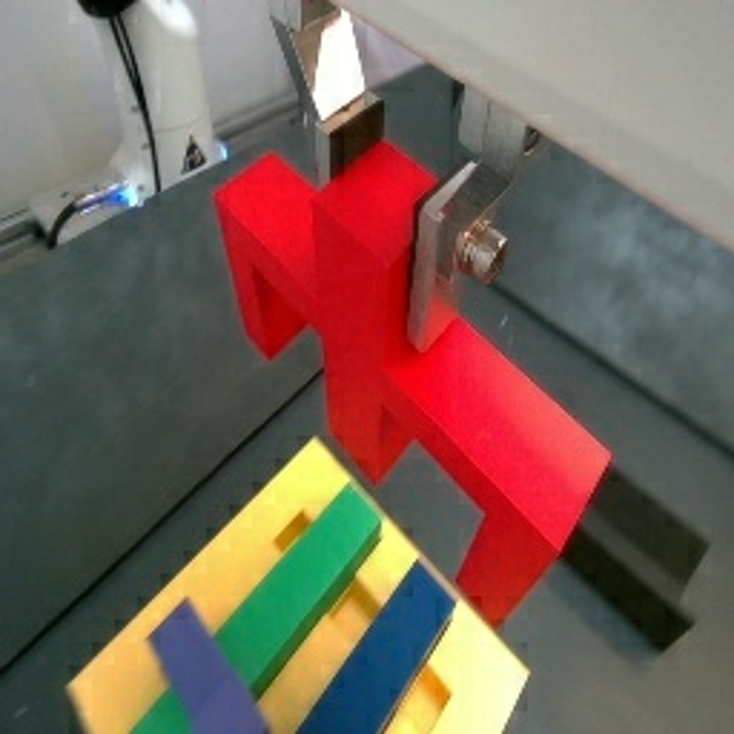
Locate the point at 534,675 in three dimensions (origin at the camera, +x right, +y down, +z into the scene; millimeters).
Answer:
(149, 194, 377)

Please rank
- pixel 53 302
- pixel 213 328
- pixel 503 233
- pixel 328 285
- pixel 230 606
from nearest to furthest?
1. pixel 328 285
2. pixel 230 606
3. pixel 53 302
4. pixel 213 328
5. pixel 503 233

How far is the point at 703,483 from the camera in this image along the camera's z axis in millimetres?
490

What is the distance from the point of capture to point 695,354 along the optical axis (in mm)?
532

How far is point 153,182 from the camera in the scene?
0.57 meters

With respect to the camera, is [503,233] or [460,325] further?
[503,233]

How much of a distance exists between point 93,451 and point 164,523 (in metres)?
0.08

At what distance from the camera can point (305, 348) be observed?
0.53 m

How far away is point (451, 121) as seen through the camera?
0.69m

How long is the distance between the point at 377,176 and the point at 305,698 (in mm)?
280

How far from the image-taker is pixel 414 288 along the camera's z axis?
127 mm

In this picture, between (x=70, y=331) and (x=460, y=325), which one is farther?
(x=70, y=331)

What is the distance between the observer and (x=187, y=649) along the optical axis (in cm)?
28.2

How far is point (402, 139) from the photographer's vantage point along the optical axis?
0.62 m

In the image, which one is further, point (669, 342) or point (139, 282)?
point (669, 342)

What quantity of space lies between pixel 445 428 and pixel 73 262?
0.39m

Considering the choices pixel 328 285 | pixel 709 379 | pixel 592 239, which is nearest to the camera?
pixel 328 285

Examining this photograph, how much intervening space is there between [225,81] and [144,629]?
76.1 centimetres

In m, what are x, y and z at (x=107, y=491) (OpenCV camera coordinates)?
(-0.225, 0.082, 0.399)

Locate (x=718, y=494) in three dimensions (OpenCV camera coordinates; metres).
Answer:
(0.392, 0.102, 0.484)

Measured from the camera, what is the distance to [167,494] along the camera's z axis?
1.409 ft

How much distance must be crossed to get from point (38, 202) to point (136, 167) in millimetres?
229

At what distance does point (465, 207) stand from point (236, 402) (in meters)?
0.40
